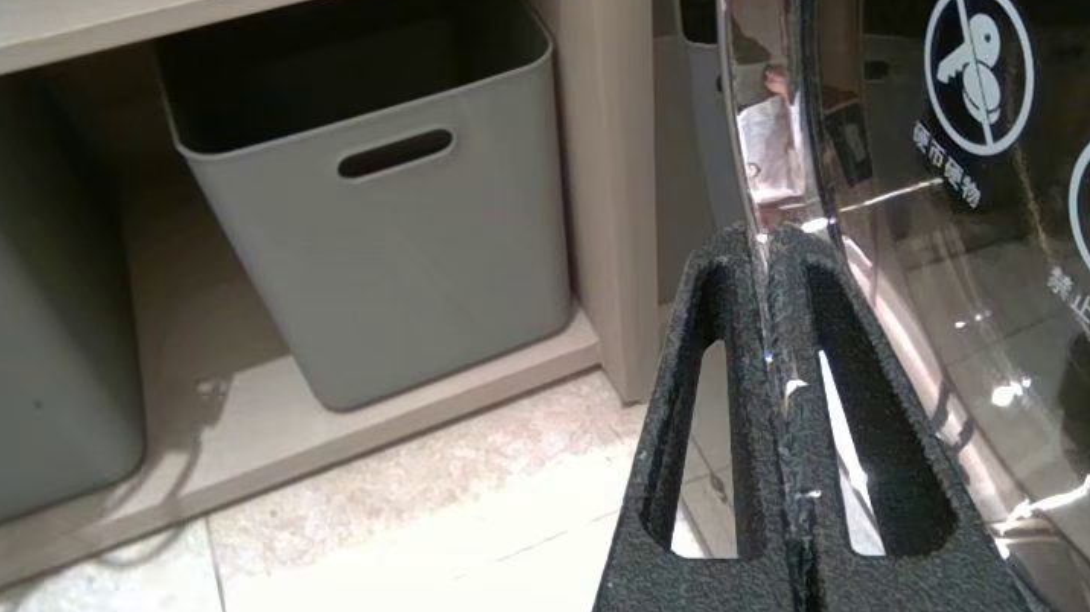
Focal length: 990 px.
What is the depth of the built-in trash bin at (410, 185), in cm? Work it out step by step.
Real size ≈ 23.5 cm
Opposite edges: (225, 230), (557, 151)
Size in pixels = √((557 − 225)² + (230 − 151)²) = 341 px
Depth = focal length × real size / size in pixels = 990 × 23.5 / 341 = 68.2 cm
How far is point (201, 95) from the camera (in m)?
0.775
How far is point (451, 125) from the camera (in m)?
0.674
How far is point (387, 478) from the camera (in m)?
0.847
